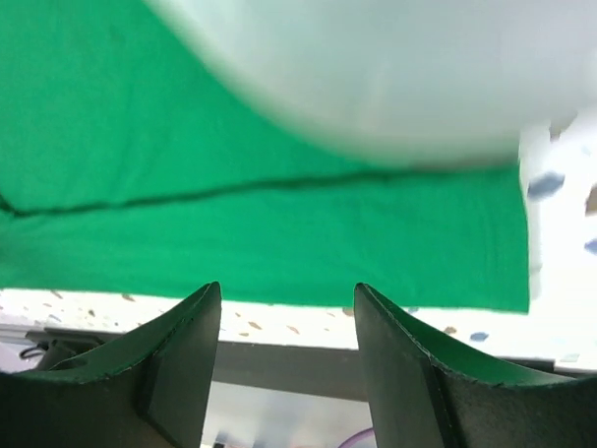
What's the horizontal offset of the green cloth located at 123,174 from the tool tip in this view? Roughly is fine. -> left 11 cm
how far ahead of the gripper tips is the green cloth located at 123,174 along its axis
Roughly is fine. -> 11 cm
